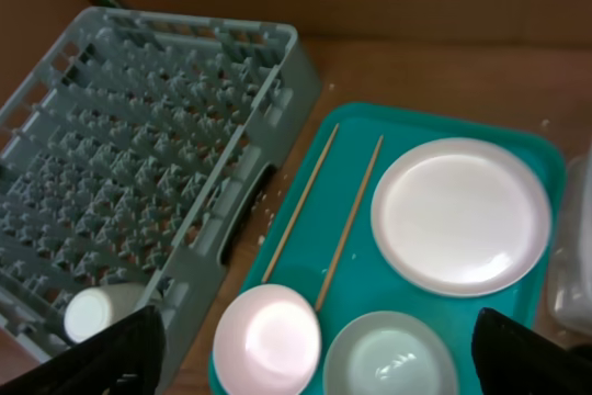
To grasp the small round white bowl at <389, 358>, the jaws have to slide right.
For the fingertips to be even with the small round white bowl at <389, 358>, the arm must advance 0.19 m.
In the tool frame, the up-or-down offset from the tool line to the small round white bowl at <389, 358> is 0.23 m down.
